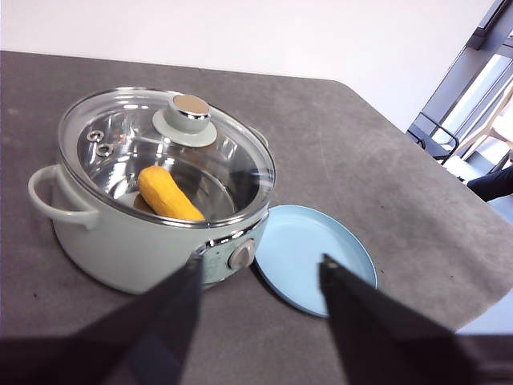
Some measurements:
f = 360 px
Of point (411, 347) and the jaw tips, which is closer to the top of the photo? The jaw tips
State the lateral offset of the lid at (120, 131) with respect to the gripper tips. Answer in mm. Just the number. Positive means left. 173
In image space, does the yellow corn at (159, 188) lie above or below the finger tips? Above
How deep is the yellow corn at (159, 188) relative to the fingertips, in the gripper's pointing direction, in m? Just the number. 0.28
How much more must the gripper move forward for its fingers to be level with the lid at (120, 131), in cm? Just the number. 33
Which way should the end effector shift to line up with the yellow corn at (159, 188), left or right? left
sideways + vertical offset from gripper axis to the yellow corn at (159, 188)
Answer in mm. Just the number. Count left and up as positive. (120, -72)
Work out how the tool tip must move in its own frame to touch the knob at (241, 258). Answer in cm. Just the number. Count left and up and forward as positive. (2, -14, 23)
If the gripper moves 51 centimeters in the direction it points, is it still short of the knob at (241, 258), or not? Nope
